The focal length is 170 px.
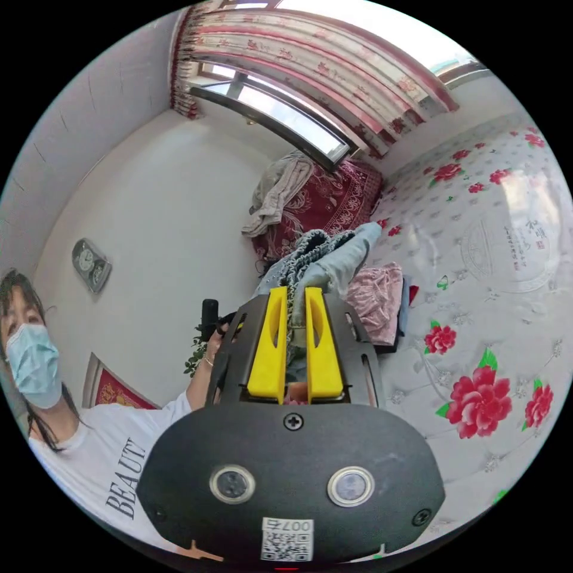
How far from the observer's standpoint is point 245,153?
1386 millimetres

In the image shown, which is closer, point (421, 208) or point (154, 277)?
point (421, 208)

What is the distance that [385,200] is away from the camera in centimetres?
108.7

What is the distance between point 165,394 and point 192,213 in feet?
5.226

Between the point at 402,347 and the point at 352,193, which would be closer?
the point at 402,347

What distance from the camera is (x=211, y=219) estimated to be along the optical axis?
1.331 meters

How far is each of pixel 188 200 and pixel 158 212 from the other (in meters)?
0.293

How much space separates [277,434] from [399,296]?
54.8cm

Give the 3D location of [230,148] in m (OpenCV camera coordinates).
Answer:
(-0.572, -1.509, 1.316)

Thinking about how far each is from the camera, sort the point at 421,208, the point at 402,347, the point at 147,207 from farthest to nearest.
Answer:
the point at 147,207 > the point at 421,208 > the point at 402,347

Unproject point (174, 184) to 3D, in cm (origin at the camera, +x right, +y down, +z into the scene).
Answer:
(-100.0, -98.4, 113.8)

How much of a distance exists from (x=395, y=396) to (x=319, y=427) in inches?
20.21

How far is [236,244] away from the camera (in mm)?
1437

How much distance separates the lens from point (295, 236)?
1.059 meters

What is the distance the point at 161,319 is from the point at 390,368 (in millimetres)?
1507

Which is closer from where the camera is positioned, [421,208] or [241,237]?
[421,208]

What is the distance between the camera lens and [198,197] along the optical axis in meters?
1.256

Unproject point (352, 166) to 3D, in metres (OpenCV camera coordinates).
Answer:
(0.599, -1.116, 1.166)

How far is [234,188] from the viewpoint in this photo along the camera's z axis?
1384 millimetres

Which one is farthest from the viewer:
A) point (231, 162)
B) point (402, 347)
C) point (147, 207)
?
point (231, 162)

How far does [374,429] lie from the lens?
39 millimetres

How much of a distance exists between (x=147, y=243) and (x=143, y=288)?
1.222ft

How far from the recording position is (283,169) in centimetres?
114.6
